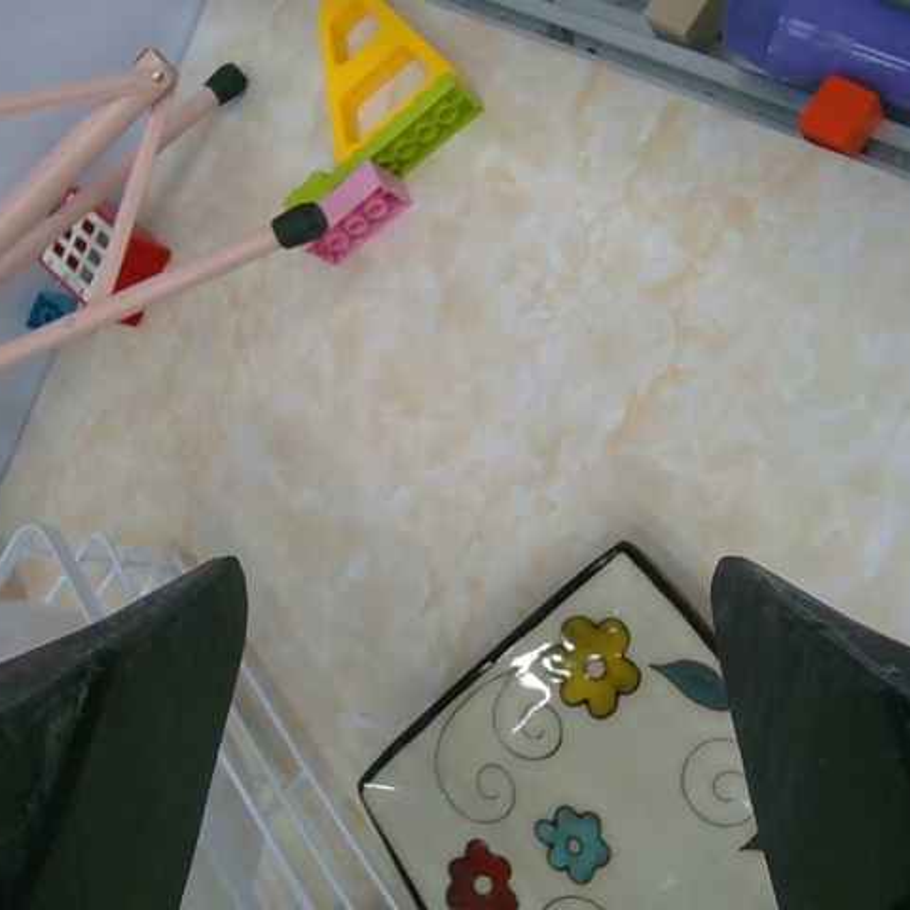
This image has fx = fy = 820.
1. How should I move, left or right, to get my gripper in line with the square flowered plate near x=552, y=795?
right
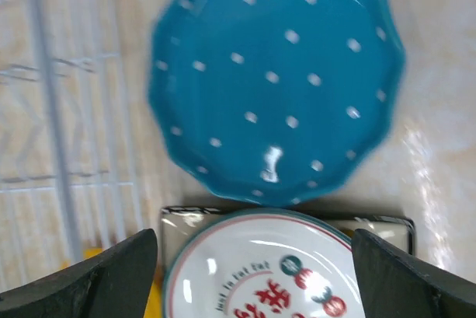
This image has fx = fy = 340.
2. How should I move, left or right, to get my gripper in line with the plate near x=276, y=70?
right
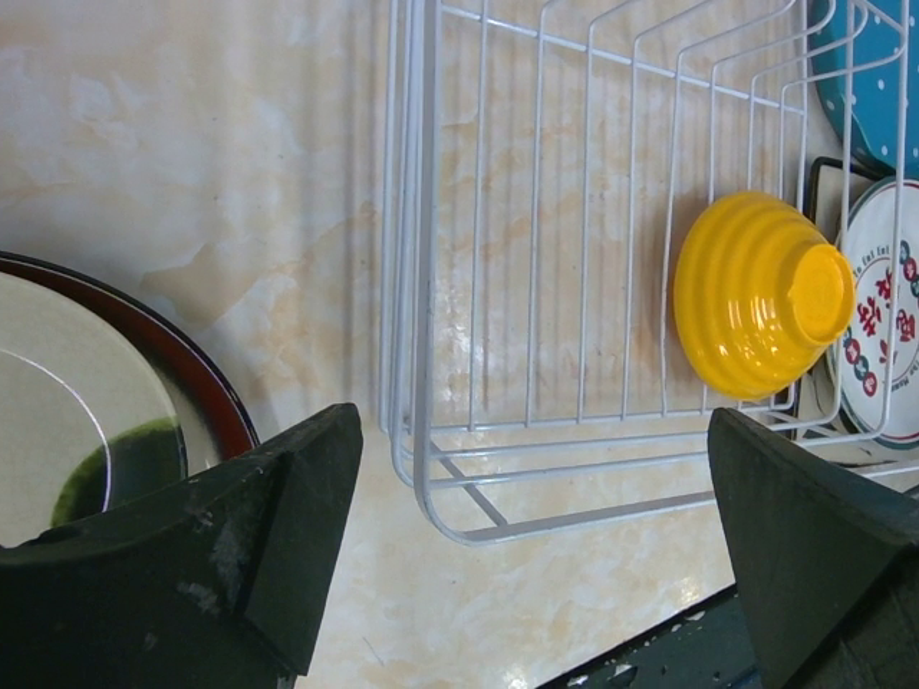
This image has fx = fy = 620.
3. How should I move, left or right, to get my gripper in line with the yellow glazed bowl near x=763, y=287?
right
